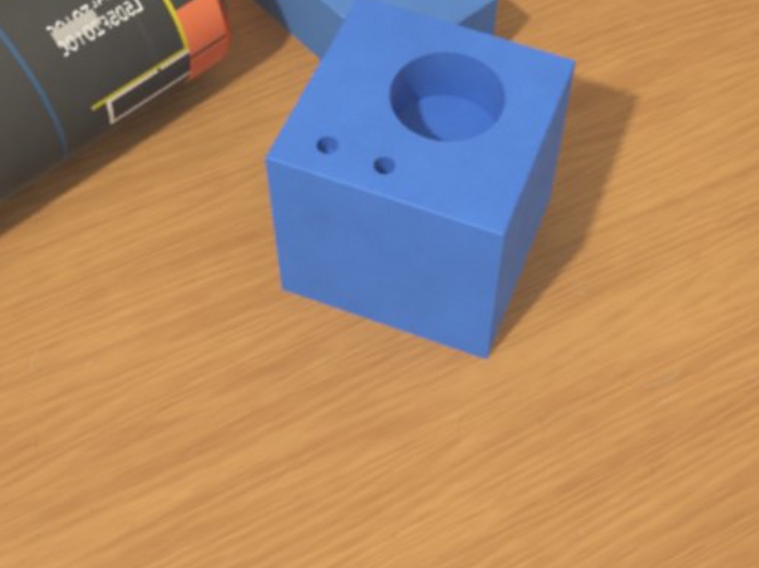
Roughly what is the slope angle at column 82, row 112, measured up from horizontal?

Approximately 84°

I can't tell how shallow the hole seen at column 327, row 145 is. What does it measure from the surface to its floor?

Approximately 0.5 centimeters

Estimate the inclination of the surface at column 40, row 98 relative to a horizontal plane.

Approximately 63°

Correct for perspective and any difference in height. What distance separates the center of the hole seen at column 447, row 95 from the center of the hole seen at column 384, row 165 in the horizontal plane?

Approximately 3.0 centimeters

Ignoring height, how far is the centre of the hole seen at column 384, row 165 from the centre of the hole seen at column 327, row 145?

Approximately 1.7 centimeters

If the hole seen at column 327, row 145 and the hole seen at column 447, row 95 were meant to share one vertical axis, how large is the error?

Approximately 3.7 centimeters

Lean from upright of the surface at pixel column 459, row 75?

Approximately 0°

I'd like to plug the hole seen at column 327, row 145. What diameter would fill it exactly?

Approximately 0.6 centimeters

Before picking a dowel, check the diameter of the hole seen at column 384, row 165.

Approximately 0.6 centimeters

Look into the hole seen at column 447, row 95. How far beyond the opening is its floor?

Approximately 1.9 centimeters

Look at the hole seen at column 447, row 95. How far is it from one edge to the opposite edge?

Approximately 3.3 centimeters

